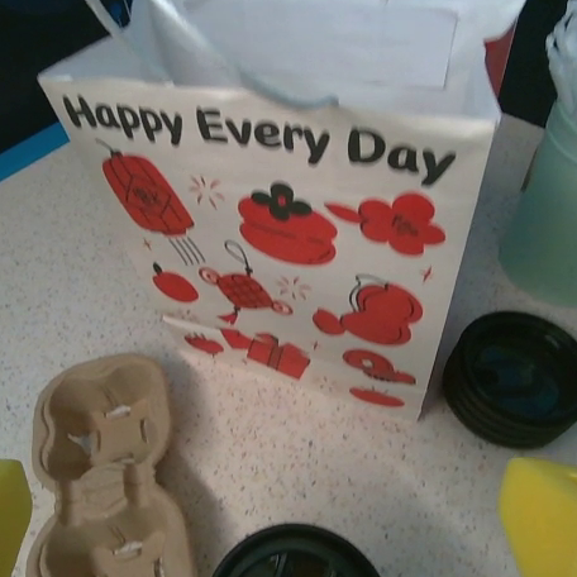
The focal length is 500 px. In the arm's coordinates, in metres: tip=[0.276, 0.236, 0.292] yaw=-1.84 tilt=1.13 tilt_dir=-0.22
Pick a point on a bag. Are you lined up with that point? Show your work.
Bag: pixel (287, 168)
Where the gripper would land if it went straight down: below the picture
Gap right in the picture ≈ 0.008 m
Gap up in the picture ≈ 0.158 m
Picture right, in the arm's axes = (cos(yaw), sin(yaw)) = (cos(-1.84), sin(-1.84)) = (-0.266, -0.964)
Picture up, in the arm's axes = (-sin(yaw), cos(yaw)) = (0.964, -0.266)
Move = gap right × picture right + gap up × picture up = 0.008 × (-0.266, -0.964) + 0.158 × (0.964, -0.266) = (0.150, -0.050) m
Target = tip + move = (0.276, 0.236) + (0.150, -0.050) = (0.426, 0.186) m
Distance to move = √(0.150² + (-0.050)²) = 0.158 m
Lined up (within 0.02 m)? 0.158 ≥ 0.02, so no
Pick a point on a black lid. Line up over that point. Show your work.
Black lid: pixel (519, 376)
Where the gripper would land if it went straight down: below the picture
Gap right in the picture ≈ 0.157 m
Gap up in the picture ≈ 0.143 m
Picture right, in the arm's axes = (cos(yaw), sin(yaw)) = (cos(-1.84), sin(-1.84)) = (-0.266, -0.964)
Picture up, in the arm's axes = (-sin(yaw), cos(yaw)) = (0.964, -0.266)
Move = gap right × picture right + gap up × picture up = 0.157 × (-0.266, -0.964) + 0.143 × (0.964, -0.266) = (0.096, -0.189) m
Target = tip + move = (0.276, 0.236) + (0.096, -0.189) = (0.372, 0.047) m
Distance to move = √(0.096² + (-0.189)²) = 0.212 m
Lined up before the move (within 0.02 m)? 0.212 ≥ 0.02, so no
